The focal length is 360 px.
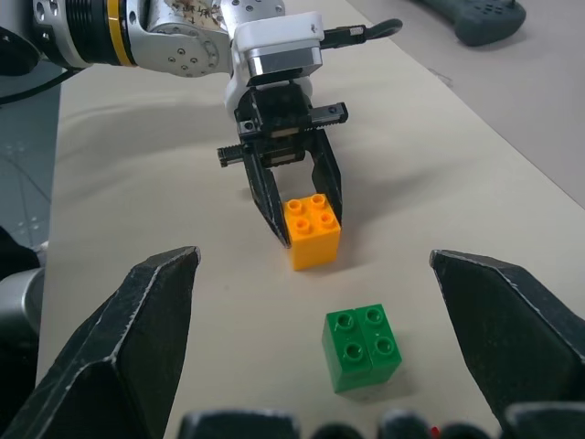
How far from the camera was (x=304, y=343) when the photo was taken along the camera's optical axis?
204 mm

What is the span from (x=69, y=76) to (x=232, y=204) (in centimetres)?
20.8

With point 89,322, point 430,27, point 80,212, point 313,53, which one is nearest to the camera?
point 89,322

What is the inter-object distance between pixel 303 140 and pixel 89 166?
0.185 meters

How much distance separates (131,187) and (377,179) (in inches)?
7.61

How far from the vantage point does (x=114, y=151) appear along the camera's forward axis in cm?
31.2

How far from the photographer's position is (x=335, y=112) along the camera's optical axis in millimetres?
234

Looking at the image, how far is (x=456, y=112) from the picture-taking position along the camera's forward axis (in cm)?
33.8

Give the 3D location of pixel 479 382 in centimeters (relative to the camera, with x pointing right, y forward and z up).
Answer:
(4.3, 8.2, -3.7)

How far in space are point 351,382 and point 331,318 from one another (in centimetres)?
3.4

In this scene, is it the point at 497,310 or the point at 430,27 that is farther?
the point at 430,27

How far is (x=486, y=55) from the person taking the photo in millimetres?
405

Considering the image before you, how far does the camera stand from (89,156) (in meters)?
0.308

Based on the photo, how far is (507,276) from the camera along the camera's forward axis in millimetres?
72

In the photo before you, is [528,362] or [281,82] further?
[281,82]

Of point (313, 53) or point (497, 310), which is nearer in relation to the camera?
point (497, 310)

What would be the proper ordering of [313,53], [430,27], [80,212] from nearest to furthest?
[313,53] < [80,212] < [430,27]

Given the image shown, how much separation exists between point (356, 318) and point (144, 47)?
0.234m

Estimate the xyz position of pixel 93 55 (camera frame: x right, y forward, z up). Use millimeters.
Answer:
(-146, 266, 123)

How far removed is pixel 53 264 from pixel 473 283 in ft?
0.848

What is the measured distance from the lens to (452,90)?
364mm

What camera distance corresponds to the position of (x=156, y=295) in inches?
2.78

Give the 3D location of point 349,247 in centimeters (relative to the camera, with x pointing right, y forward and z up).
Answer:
(4.0, 24.2, -1.8)
